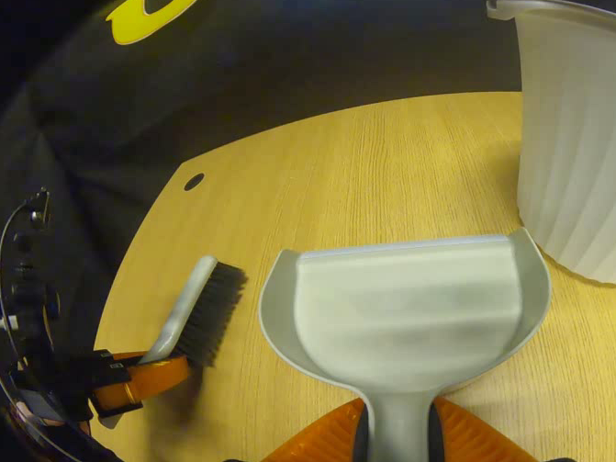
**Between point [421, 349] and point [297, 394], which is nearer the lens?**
Between point [297, 394] and point [421, 349], the lens is nearest to point [421, 349].

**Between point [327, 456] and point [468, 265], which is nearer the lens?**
Between point [468, 265] and point [327, 456], the lens is nearest to point [327, 456].

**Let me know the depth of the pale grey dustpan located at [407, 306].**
Relative to the camera, the pale grey dustpan located at [407, 306] sits at a depth of 0.17 metres.

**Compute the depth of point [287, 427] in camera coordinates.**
The z-distance from the camera to point [287, 427] is 0.18 metres.

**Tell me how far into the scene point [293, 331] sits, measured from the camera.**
Point [293, 331] sits 0.18 metres from the camera.

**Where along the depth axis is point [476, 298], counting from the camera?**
Looking through the camera, point [476, 298] is about 0.16 metres away.

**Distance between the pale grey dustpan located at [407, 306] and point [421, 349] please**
From the pale grey dustpan located at [407, 306] to point [421, 349] it is 0.03 metres.

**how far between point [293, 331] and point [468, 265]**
The vector from point [293, 331] to point [468, 265] has a length of 0.12 metres.

